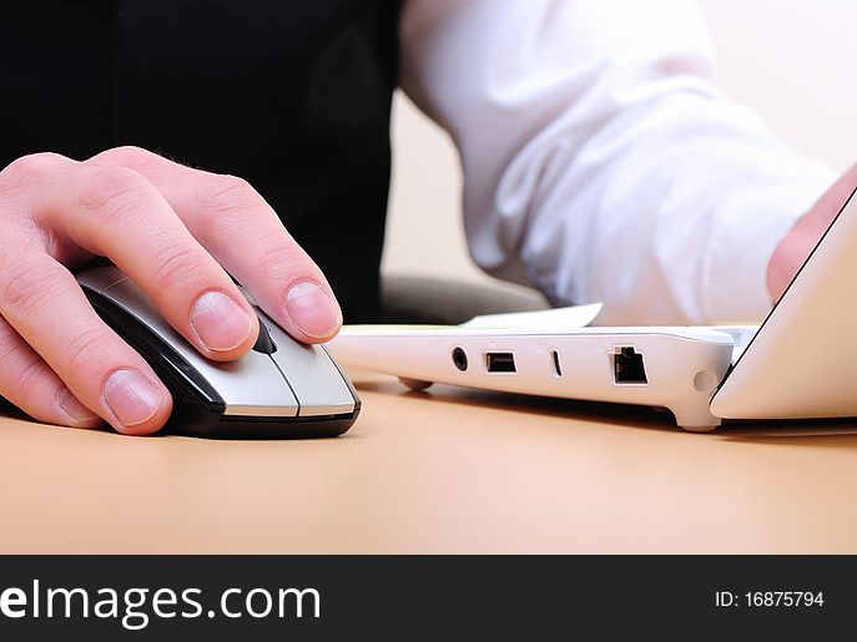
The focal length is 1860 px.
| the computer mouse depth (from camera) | 51 centimetres |
